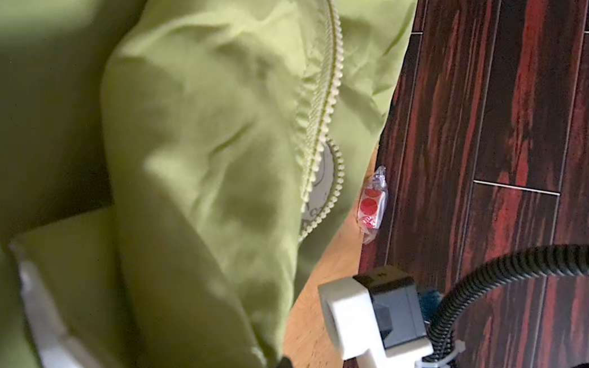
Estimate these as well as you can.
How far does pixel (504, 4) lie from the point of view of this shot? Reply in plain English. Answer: Estimated at 62.8 cm.
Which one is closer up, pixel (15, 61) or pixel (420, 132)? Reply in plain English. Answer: Should be pixel (15, 61).
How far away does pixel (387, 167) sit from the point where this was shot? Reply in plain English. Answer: Roughly 68.7 cm.
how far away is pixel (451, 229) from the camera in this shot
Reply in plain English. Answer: Depth: 64.7 cm.
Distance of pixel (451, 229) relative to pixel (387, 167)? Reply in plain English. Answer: Roughly 13.8 cm in a straight line.
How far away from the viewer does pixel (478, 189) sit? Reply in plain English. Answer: It's roughly 63.3 cm from the lens.
